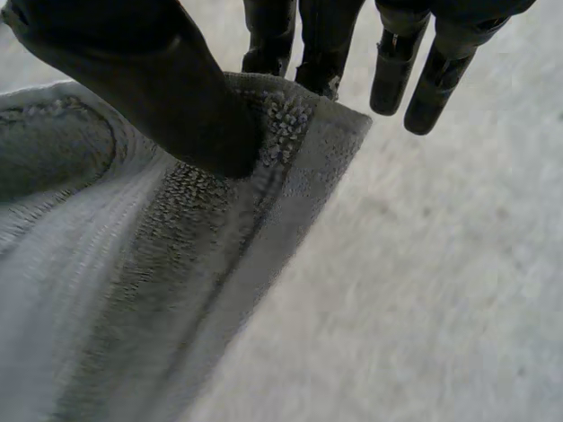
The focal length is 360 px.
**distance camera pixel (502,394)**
0.47 m

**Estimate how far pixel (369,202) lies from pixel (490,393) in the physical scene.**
0.31 m

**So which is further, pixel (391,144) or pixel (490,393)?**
Pixel (391,144)

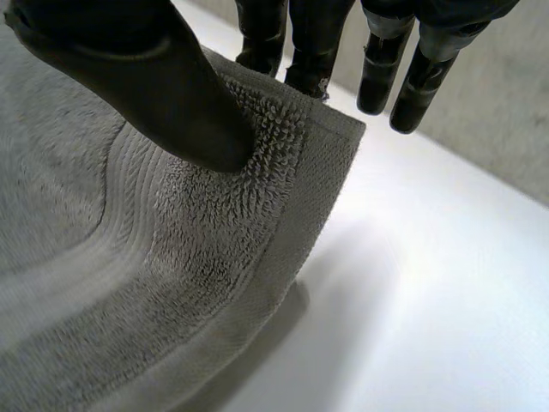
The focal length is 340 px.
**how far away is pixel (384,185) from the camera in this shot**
0.50 m

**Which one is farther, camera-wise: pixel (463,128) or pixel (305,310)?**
Pixel (463,128)

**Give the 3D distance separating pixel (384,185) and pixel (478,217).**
0.15 m

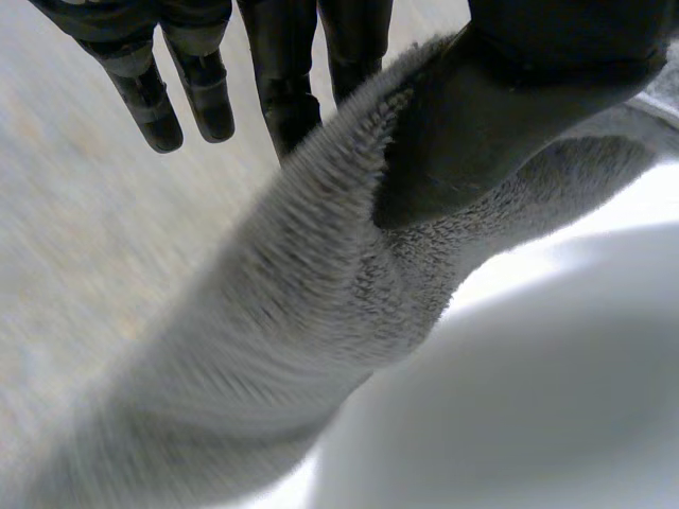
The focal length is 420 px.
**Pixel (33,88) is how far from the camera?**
0.53 m

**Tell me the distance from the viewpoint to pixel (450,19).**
0.77 m

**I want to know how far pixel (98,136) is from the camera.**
0.56 m

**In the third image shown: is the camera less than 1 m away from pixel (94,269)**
Yes

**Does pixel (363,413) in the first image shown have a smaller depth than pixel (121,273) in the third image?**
Yes

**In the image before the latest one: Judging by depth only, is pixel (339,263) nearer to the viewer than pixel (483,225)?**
Yes

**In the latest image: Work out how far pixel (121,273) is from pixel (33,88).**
0.26 m

